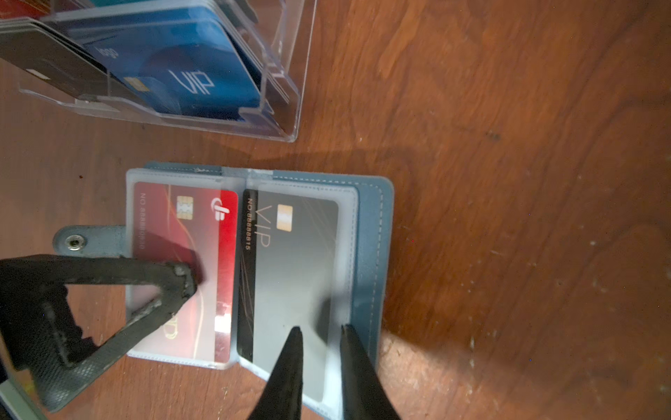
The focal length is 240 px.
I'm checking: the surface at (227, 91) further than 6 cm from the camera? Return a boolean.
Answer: True
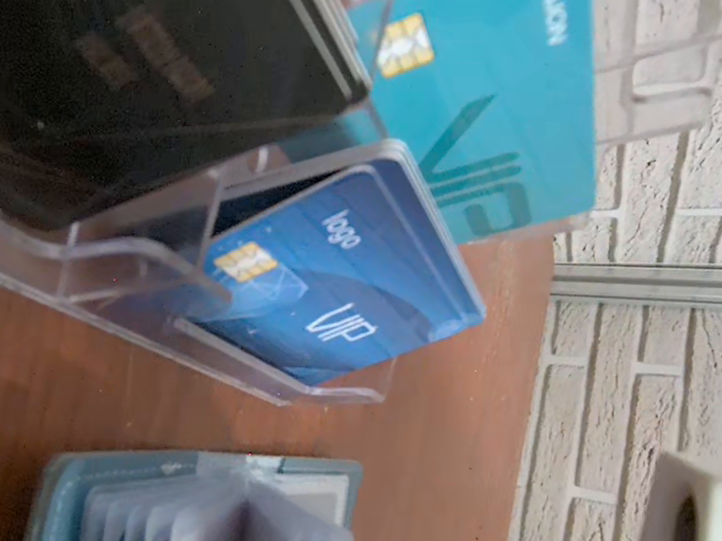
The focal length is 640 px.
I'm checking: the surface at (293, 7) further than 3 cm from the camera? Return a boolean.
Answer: True
